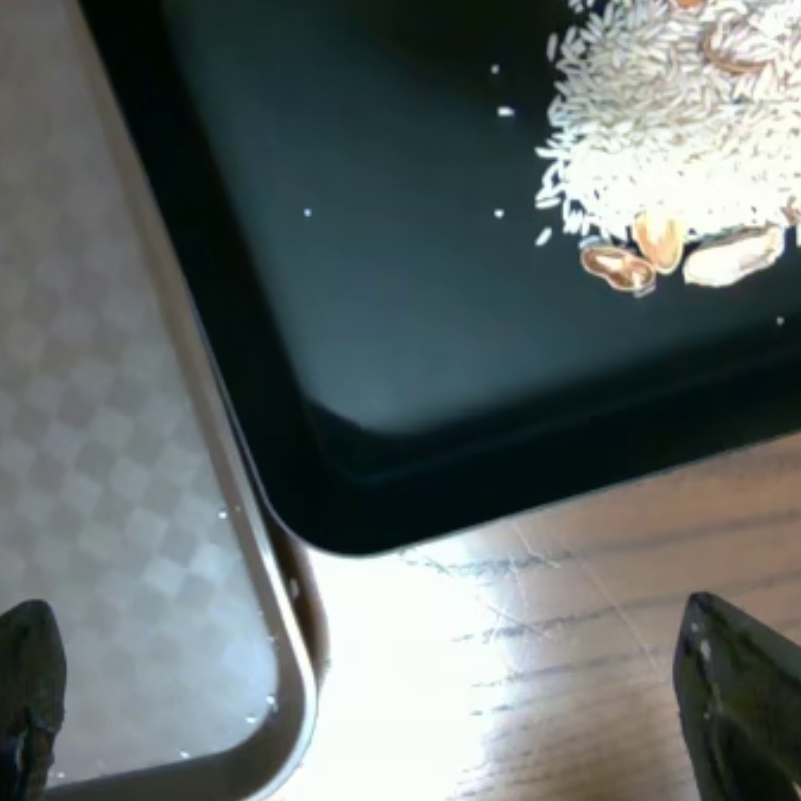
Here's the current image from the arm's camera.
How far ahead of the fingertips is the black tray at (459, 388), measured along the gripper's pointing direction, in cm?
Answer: About 14.3 cm along the axis.
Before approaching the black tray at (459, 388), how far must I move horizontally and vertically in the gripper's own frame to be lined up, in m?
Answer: The gripper should go 0.031 m to the right and 0.028 m down.
